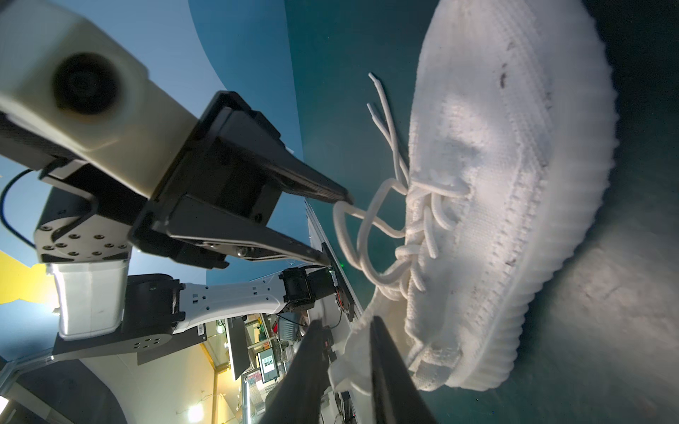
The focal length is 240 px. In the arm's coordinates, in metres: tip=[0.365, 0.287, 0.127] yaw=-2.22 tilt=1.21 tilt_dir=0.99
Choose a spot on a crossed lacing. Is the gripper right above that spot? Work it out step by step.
Crossed lacing: pixel (428, 193)
Where the gripper would land: (493, 268)
Gap right in the image ≈ -0.039 m
Gap up in the image ≈ 0.023 m
Image right, in the arm's axes = (cos(yaw), sin(yaw)) = (cos(-2.22), sin(-2.22)) = (-0.605, -0.797)
Image up, in the arm's axes = (-sin(yaw), cos(yaw)) = (0.797, -0.605)
Move = gap right × image right + gap up × image up = -0.039 × (-0.605, -0.797) + 0.023 × (0.797, -0.605) = (0.042, 0.017) m
New position = tip + move = (0.365, 0.287) + (0.042, 0.017) = (0.407, 0.304) m
Distance to move = √(0.042² + 0.017²) = 0.045 m
Lined up (within 0.02 m)? 0.045 ≥ 0.02, so no
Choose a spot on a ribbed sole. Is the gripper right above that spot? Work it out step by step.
Ribbed sole: pixel (581, 164)
Where the gripper would land: (493, 268)
Gap right in the image ≈ 0.007 m
Gap up in the image ≈ 0.055 m
Image right, in the arm's axes = (cos(yaw), sin(yaw)) = (cos(-2.22), sin(-2.22)) = (-0.605, -0.797)
Image up, in the arm's axes = (-sin(yaw), cos(yaw)) = (0.797, -0.605)
Move = gap right × image right + gap up × image up = 0.007 × (-0.605, -0.797) + 0.055 × (0.797, -0.605) = (0.040, -0.039) m
New position = tip + move = (0.365, 0.287) + (0.040, -0.039) = (0.405, 0.248) m
Distance to move = √(0.040² + (-0.039)²) = 0.056 m
Lined up (within 0.02 m)? 0.056 ≥ 0.02, so no
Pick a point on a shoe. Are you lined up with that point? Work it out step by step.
Shoe: pixel (503, 184)
Where the gripper would land: (493, 268)
Gap right in the image ≈ -0.009 m (measured parallel to the ground, though from here the point appears right of the landing spot)
Gap up in the image ≈ 0.041 m
Image right, in the arm's axes = (cos(yaw), sin(yaw)) = (cos(-2.22), sin(-2.22)) = (-0.605, -0.797)
Image up, in the arm's axes = (-sin(yaw), cos(yaw)) = (0.797, -0.605)
Move = gap right × image right + gap up × image up = -0.009 × (-0.605, -0.797) + 0.041 × (0.797, -0.605) = (0.038, -0.018) m
New position = tip + move = (0.365, 0.287) + (0.038, -0.018) = (0.403, 0.269) m
Distance to move = √(0.038² + (-0.018)²) = 0.042 m
Lined up (within 0.02 m)? 0.042 ≥ 0.02, so no
